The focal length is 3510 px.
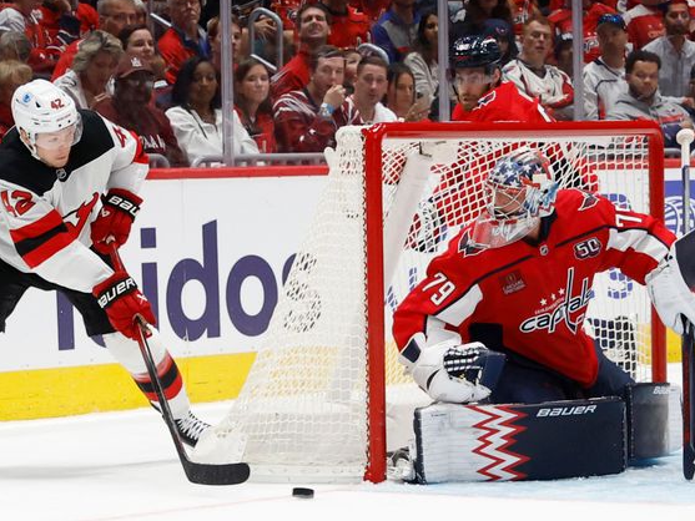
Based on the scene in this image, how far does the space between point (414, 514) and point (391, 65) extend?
22.8ft

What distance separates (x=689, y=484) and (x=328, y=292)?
4.31 ft

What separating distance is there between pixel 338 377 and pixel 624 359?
5.61 feet

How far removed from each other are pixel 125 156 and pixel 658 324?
1743 mm

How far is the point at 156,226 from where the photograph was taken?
13.6 m

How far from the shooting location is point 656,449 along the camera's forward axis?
33.8 ft

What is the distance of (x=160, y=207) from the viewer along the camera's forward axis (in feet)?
44.8

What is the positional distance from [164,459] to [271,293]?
10.7 feet

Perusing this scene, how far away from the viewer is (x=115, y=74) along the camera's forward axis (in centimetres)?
1370

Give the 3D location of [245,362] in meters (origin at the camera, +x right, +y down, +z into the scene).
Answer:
(-0.41, 0.41, 14.18)

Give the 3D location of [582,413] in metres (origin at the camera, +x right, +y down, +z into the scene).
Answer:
(0.64, 0.42, 9.57)

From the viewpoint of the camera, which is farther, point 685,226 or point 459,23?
point 459,23

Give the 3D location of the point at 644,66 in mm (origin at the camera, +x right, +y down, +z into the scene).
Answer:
(1410, -921, 16680)

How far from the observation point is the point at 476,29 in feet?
52.4

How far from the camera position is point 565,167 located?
1130cm

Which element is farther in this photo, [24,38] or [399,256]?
[24,38]

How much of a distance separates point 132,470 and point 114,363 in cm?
294

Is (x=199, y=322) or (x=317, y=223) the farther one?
(x=199, y=322)

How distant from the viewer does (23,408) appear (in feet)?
42.7

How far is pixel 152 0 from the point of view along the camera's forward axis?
14636mm

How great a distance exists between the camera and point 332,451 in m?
9.97
